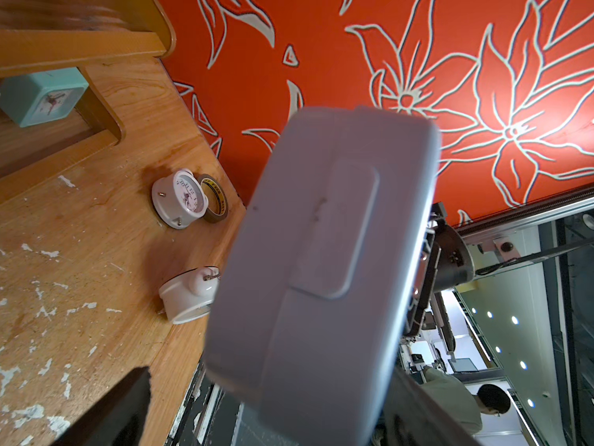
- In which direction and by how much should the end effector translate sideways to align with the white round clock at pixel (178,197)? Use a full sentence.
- Lining my fingers up with the white round clock at pixel (178,197) takes a sideways move of 133 mm to the left.
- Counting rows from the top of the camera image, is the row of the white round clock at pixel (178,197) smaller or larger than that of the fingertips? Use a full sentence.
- The row number is smaller for the white round clock at pixel (178,197).
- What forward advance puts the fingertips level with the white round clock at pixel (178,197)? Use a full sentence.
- The white round clock at pixel (178,197) lies ahead of the gripper tips, along the gripper axis, by 333 mm.
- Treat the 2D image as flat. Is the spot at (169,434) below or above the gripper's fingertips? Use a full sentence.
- In the 2D image, the spot at (169,434) is below the gripper's fingertips.
